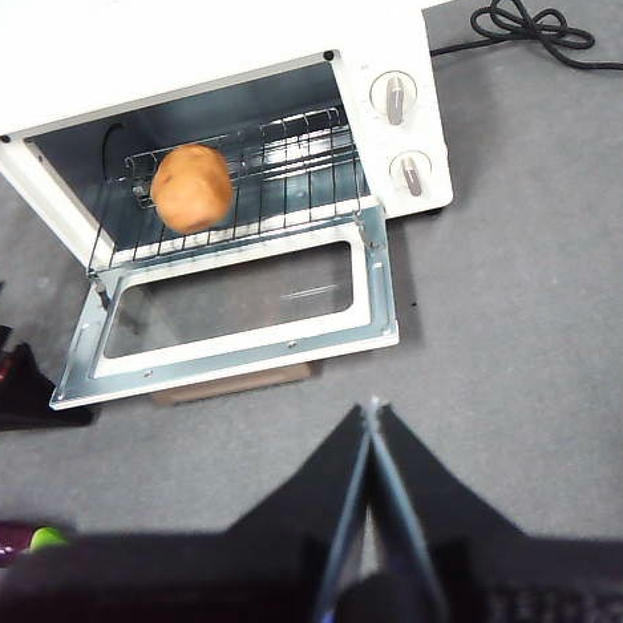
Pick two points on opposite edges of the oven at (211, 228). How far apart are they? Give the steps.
Actual size ≈ 36.0 cm
Edges: (81, 266), (446, 161)
Size in the image = √((446 - 81)² + (266 - 161)²) = 380 px
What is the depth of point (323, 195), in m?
0.572
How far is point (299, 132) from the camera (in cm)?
66.2
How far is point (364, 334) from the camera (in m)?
0.462
